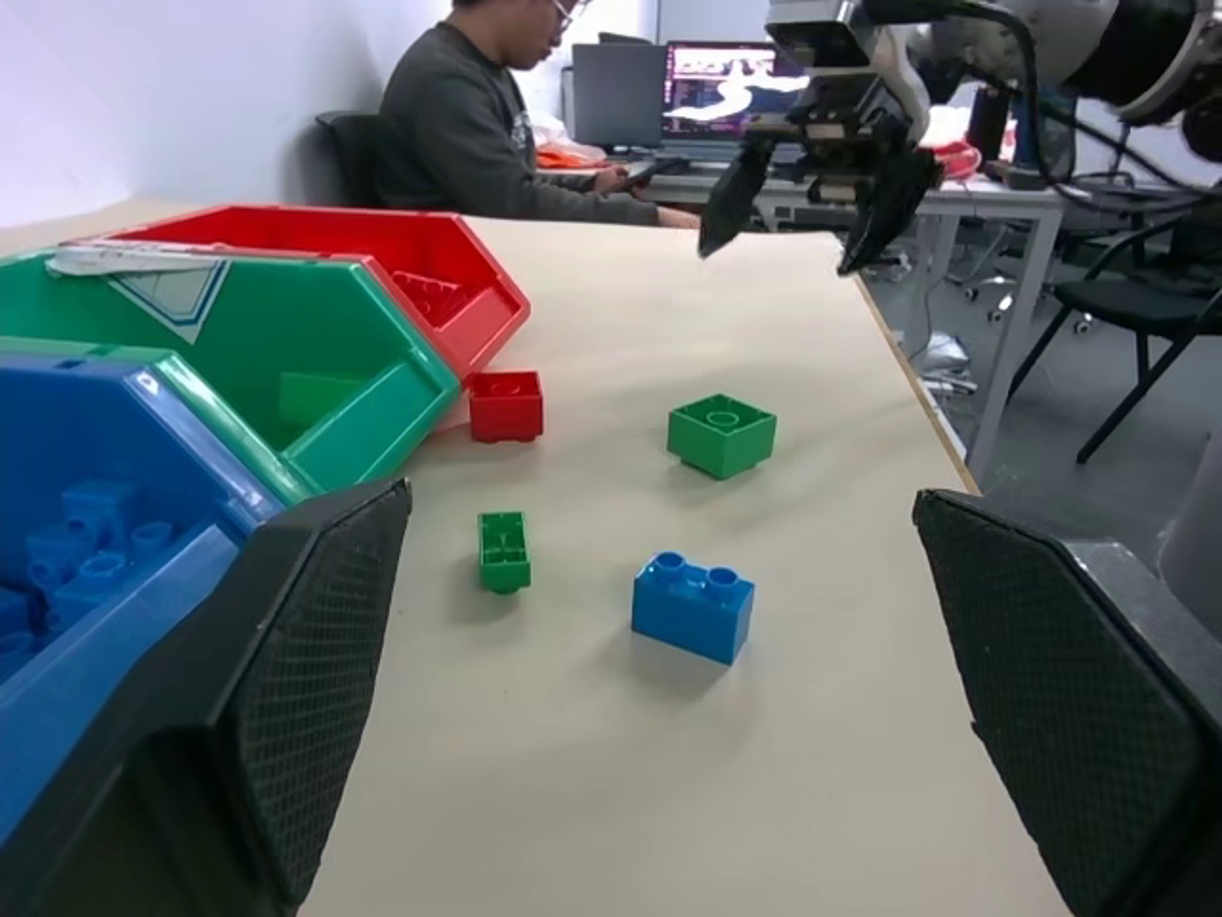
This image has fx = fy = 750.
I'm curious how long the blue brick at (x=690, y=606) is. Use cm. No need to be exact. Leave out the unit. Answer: 4
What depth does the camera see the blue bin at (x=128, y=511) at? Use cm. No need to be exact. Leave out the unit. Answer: 19
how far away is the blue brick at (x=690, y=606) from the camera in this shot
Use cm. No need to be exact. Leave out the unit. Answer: 22
